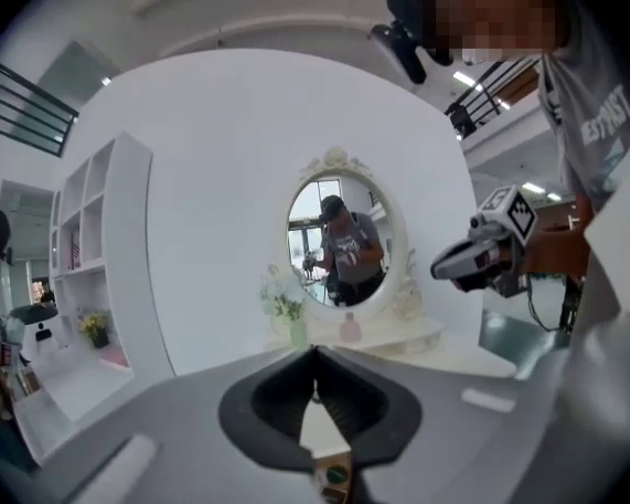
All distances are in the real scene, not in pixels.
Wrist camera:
the point at (301, 145) → the point at (384, 223) length: 19.7 in.
the point at (378, 169) / the point at (418, 263) distance: 18.3 in.
3D dist the point at (332, 171) to the point at (446, 308): 34.4 in.
